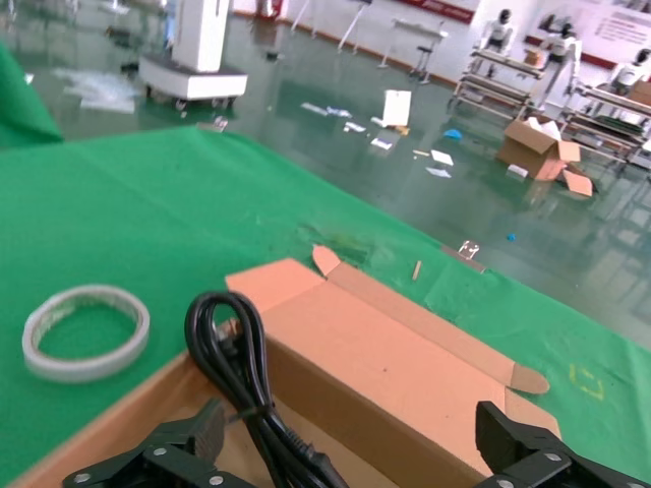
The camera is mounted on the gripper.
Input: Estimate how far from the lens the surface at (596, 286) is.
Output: 99.2 inches from the camera.
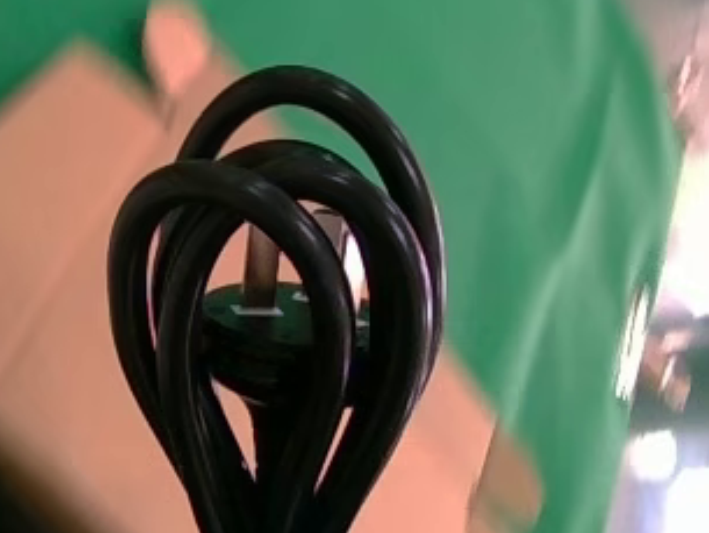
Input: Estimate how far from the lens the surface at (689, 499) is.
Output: 101.6 inches from the camera.
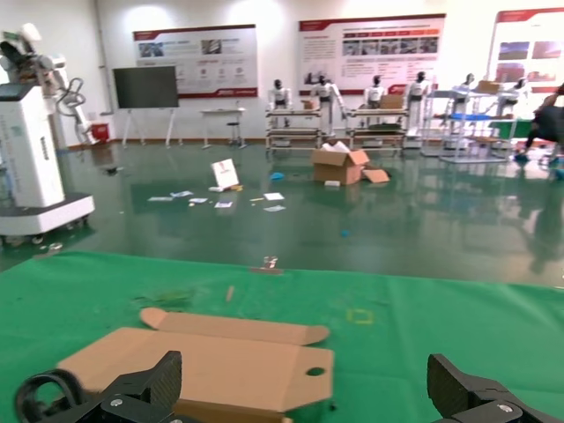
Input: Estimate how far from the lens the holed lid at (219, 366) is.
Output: 17.0 inches from the camera.
